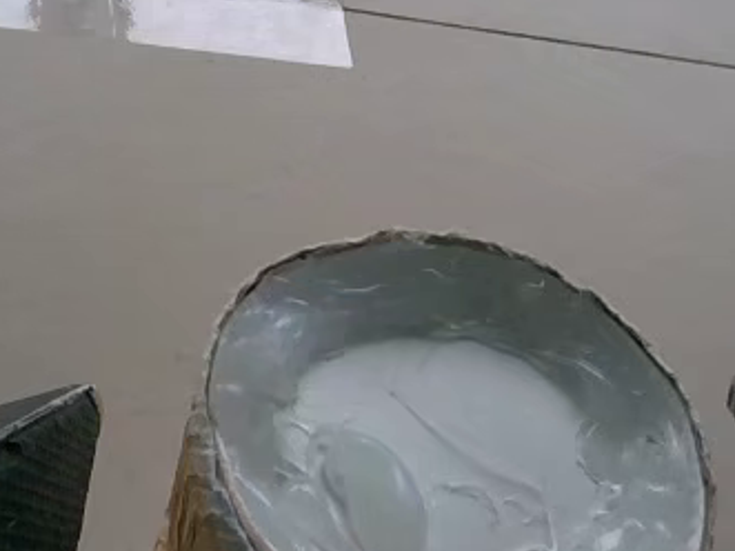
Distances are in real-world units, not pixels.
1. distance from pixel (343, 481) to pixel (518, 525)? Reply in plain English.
Approximately 0.7 inches.
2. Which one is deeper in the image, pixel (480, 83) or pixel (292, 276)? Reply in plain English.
Pixel (480, 83).
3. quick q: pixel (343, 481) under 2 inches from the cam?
Nope
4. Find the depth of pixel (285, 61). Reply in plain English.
Estimated at 9.8 inches.
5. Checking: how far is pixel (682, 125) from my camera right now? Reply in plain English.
Approximately 10.4 inches.
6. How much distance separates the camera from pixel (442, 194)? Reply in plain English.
Maybe 8.8 inches.
